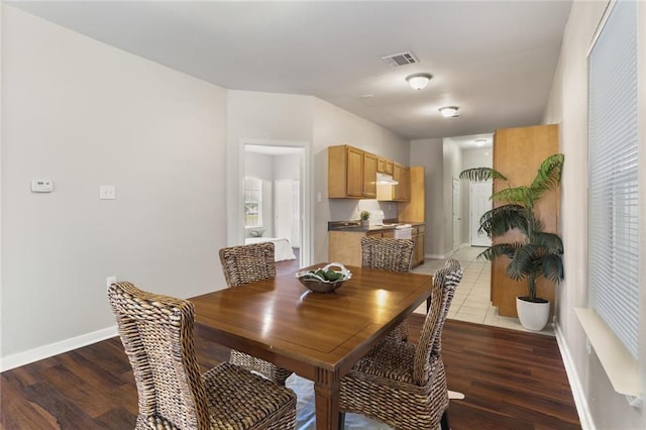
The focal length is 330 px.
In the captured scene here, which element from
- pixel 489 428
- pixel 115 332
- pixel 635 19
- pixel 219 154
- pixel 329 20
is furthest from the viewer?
pixel 219 154

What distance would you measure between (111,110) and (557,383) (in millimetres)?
4314

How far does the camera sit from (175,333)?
95 centimetres

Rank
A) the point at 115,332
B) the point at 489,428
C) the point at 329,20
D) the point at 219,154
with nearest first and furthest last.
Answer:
the point at 489,428 < the point at 329,20 < the point at 115,332 < the point at 219,154

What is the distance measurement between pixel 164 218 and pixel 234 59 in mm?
1849

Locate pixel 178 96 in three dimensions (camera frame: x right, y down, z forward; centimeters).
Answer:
(-163, -134, 373)

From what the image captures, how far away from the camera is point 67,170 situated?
112 inches

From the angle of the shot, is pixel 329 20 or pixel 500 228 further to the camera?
pixel 500 228

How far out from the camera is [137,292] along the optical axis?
1059 mm

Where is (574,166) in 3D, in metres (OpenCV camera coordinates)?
(1.84, -0.36, 2.41)

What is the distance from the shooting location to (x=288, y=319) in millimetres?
1423

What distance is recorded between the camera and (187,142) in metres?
3.82

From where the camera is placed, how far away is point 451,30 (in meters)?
2.88

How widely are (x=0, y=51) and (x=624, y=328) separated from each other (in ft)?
13.7

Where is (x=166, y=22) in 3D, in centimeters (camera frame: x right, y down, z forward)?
(-130, -160, 275)

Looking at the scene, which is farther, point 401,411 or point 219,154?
point 219,154

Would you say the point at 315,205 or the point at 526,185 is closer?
the point at 526,185

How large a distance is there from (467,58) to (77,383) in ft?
14.4

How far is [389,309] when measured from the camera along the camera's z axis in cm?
154

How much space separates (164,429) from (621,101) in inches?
87.5

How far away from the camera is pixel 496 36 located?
298 centimetres

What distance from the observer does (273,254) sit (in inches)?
91.4

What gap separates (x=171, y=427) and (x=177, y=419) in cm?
6
